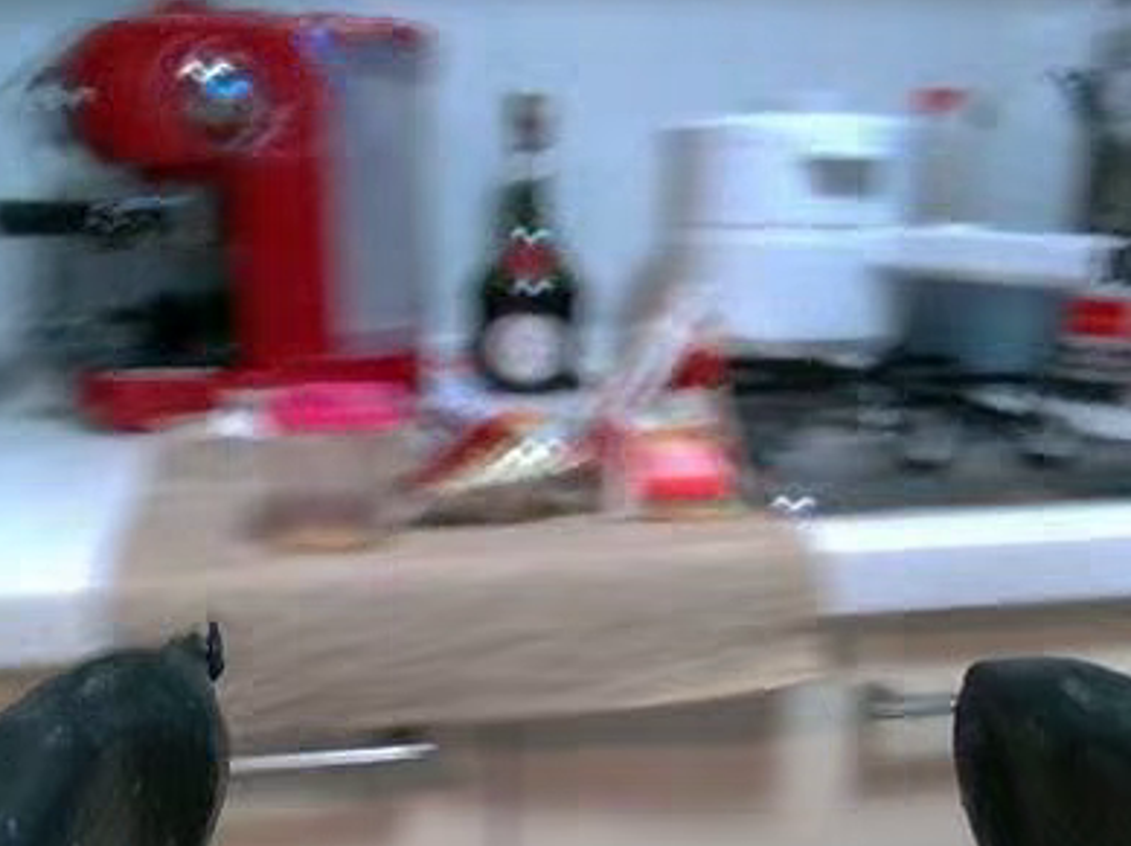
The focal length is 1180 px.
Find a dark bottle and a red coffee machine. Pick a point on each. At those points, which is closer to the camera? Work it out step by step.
Dark bottle: pixel (527, 350), depth ≈ 97.1 cm
Red coffee machine: pixel (248, 141), depth ≈ 80.7 cm
Compare the depths: 80.7 < 97.1
Closer: red coffee machine
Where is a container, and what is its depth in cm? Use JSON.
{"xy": [327, 443], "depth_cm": 54.8}
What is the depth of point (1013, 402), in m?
0.847
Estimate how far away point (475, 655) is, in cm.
55.1
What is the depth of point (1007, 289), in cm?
89.1
